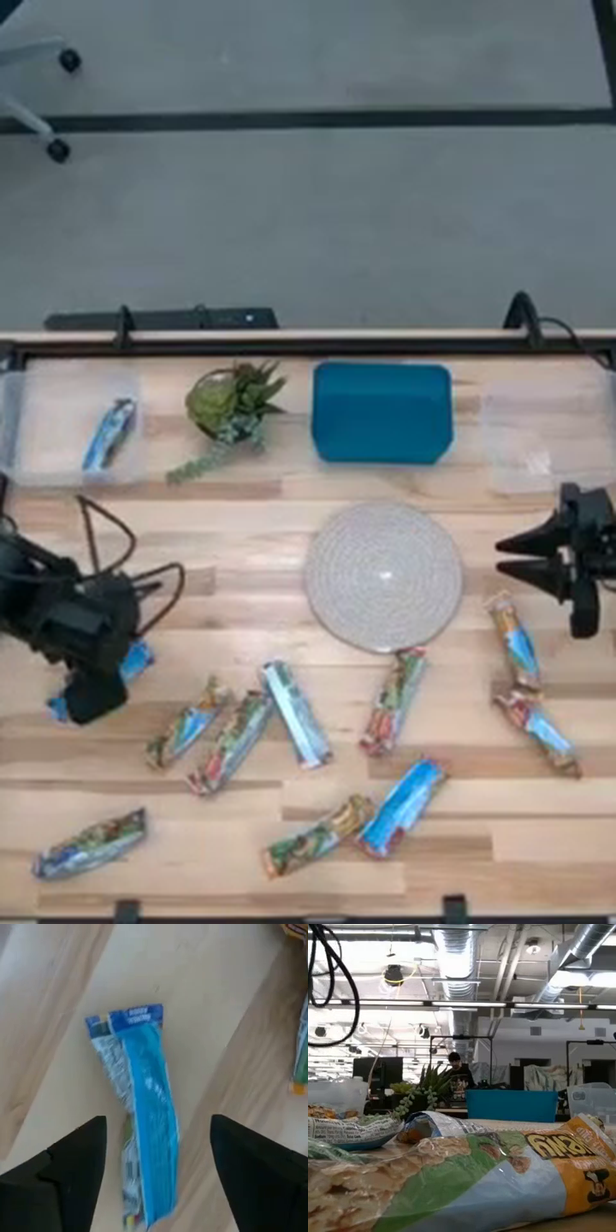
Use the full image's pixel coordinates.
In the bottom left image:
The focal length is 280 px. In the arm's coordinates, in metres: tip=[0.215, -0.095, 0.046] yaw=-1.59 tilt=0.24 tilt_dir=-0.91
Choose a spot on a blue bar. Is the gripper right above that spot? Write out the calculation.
Blue bar: pixel (142, 1095)
Spot straight below the gripper: (144, 1107)
Gap right in the image ≈ -0.001 m
Gap up in the image ≈ 0.005 m
Image right, in the arm's axes = (cos(yaw), sin(yaw)) = (cos(-1.59), sin(-1.59)) = (-0.019, -1.000)
Image up, in the arm's axes = (-sin(yaw), cos(yaw)) = (1.000, -0.019)
Move = gap right × image right + gap up × image up = -0.001 × (-0.019, -1.000) + 0.005 × (1.000, -0.019) = (0.005, 0.001) m
New position = tip + move = (0.215, -0.095) + (0.005, 0.001) = (0.220, -0.094) m
Distance to move = √(0.005² + 0.001²) = 0.005 m
Lined up (within 0.02 m)? 0.005 < 0.02, so yes
